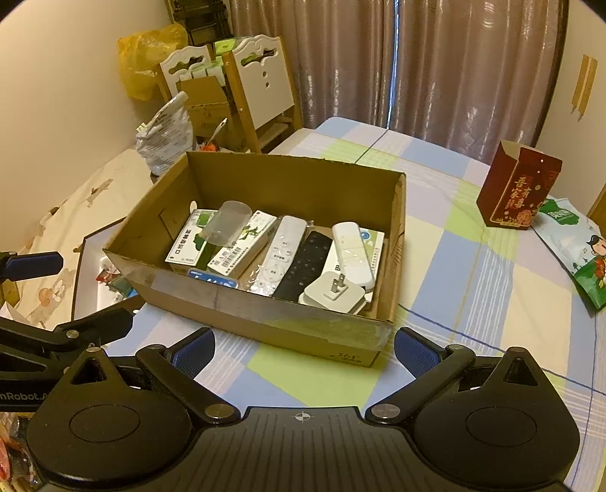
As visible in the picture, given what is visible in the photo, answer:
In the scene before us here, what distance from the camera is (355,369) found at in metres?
0.31

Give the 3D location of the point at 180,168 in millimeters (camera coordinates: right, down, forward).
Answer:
(-186, -144, 394)

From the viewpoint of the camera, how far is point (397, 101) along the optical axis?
1.29 meters

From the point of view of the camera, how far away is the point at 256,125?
1079 mm

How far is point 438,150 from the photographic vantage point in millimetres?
584

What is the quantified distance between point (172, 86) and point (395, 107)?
115.7 cm

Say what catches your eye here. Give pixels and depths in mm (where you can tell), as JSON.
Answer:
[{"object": "printed snack bag", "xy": [575, 250]}, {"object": "red carton", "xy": [517, 193], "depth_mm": 364}, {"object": "white handset", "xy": [352, 253], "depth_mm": 370}, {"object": "wall plug", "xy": [335, 290], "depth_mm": 304}, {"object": "checked desk", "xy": [473, 287], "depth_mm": 367}]

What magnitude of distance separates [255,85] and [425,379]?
1.21 metres

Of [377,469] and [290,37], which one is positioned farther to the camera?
[290,37]

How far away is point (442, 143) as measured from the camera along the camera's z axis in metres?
1.36

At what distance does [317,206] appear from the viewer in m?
0.42

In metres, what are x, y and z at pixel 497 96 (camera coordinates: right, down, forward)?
(0.957, -0.807, 0.953)

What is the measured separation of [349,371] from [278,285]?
0.15 metres

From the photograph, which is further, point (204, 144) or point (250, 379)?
point (204, 144)

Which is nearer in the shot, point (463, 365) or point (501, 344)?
point (463, 365)

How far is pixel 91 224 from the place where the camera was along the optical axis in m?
0.95

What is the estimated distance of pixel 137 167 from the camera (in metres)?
1.18

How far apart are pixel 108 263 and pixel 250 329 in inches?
29.65
